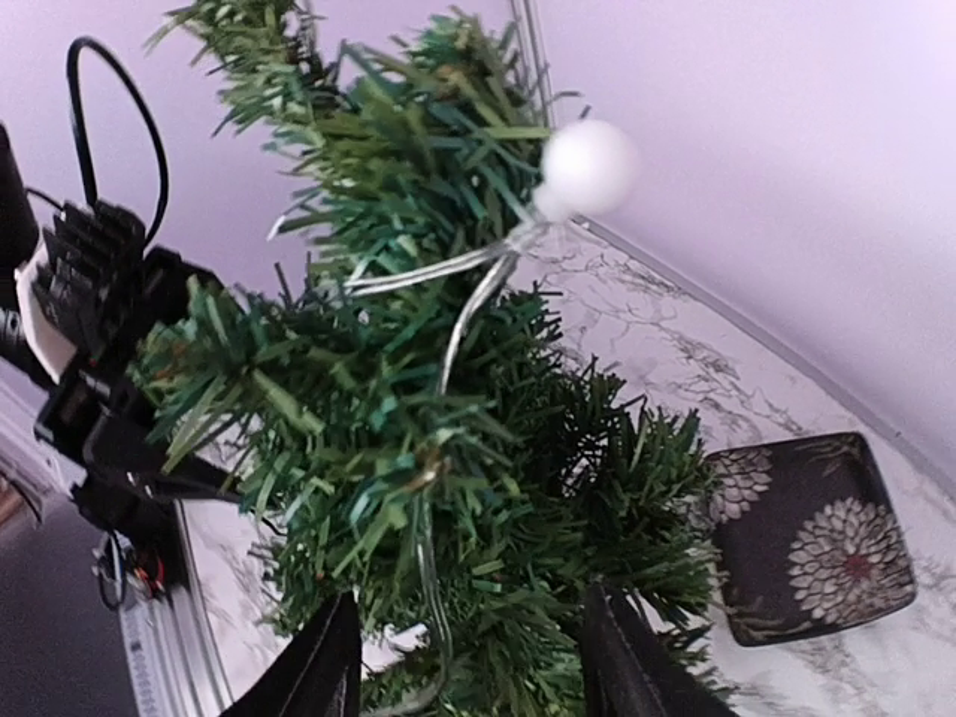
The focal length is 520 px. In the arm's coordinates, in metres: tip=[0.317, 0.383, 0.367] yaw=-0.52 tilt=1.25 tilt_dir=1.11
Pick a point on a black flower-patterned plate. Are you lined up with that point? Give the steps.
Black flower-patterned plate: at (808, 537)
Spot straight below the gripper: (503, 658)
Offset right in the image ~ 0.253 m
Offset up in the image ~ 0.120 m
Image right, in the arm's axes = (cos(yaw), sin(yaw)) = (cos(-0.52), sin(-0.52)) = (0.868, -0.497)
Image up, in the arm's axes = (-sin(yaw), cos(yaw)) = (0.497, 0.868)
Move = offset right * image right + offset up * image up = 0.253 * (0.868, -0.497) + 0.120 * (0.497, 0.868) = (0.279, -0.022) m
Target = tip + move = (0.317, 0.383) + (0.279, -0.022) = (0.596, 0.361) m
Distance to move = sqrt(0.279**2 + (-0.022)**2) = 0.280 m
Lined up (within 0.02 m)? 0.280 >= 0.02, so no
